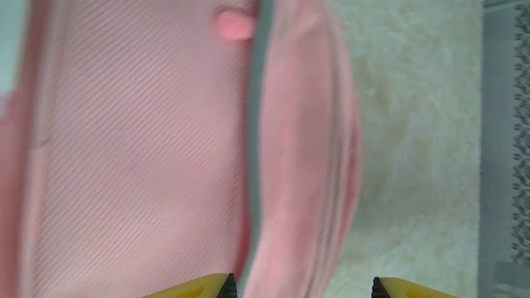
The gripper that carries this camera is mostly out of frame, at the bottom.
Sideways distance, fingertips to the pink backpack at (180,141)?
2.7 inches to the left
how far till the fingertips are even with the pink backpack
4.8 inches
